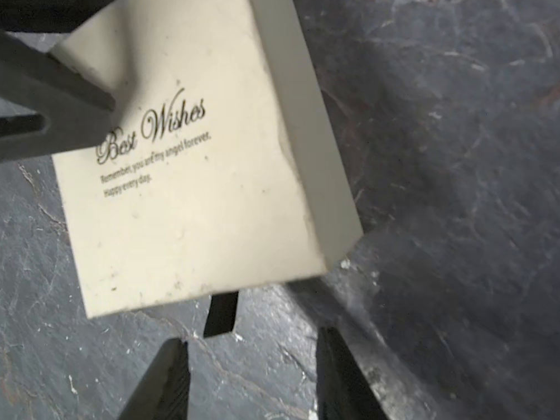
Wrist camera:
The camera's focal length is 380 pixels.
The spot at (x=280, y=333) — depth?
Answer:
The depth is 13.0 cm.
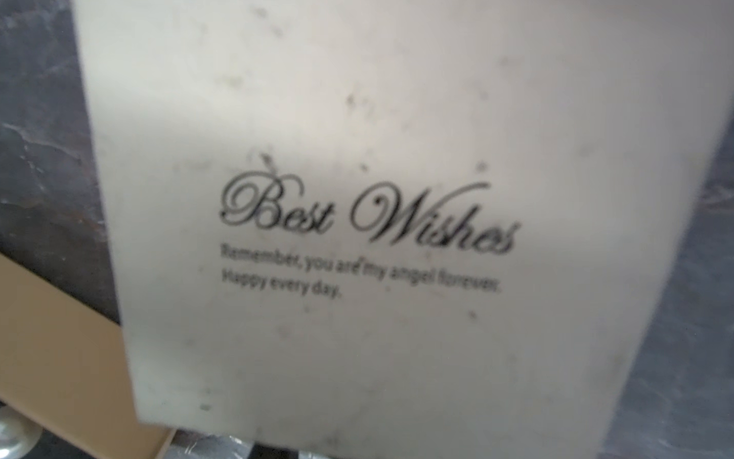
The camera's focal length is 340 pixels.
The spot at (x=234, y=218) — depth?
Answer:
The depth is 4.8 cm.
